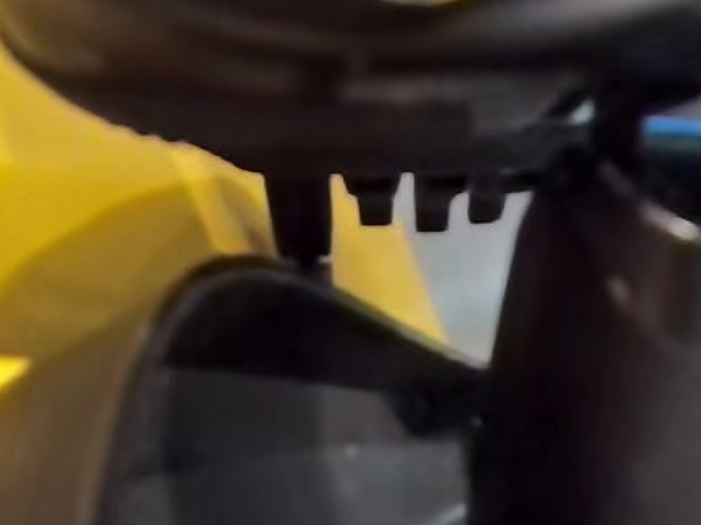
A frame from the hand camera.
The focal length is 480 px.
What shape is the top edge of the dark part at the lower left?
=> It is curved, like an arch.
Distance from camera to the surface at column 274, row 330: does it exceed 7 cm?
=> Yep
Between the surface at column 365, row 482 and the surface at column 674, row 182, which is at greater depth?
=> The surface at column 365, row 482
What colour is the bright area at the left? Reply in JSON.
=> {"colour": "yellow"}
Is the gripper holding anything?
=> I can't tell, as the view is blurry and no grasp is clearly visible.
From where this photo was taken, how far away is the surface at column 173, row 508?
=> 9.3 cm
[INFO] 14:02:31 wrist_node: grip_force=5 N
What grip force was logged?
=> 5 N
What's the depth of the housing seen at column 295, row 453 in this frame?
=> 11.5 cm
